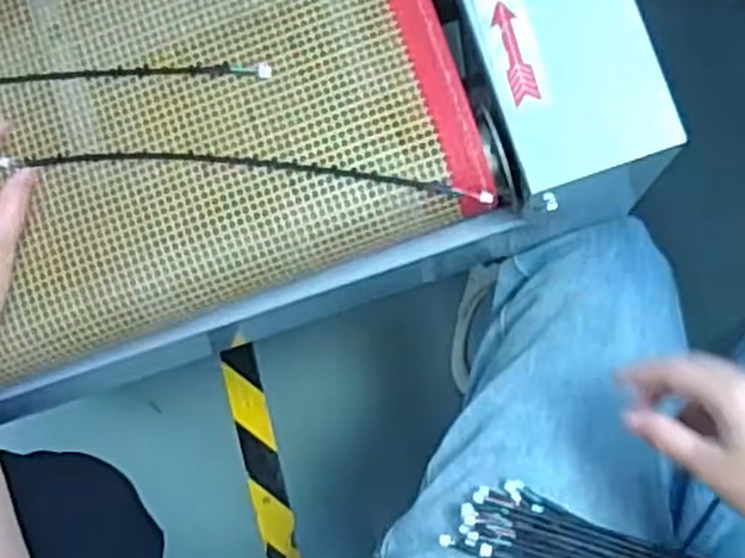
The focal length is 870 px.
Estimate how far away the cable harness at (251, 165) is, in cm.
48.4
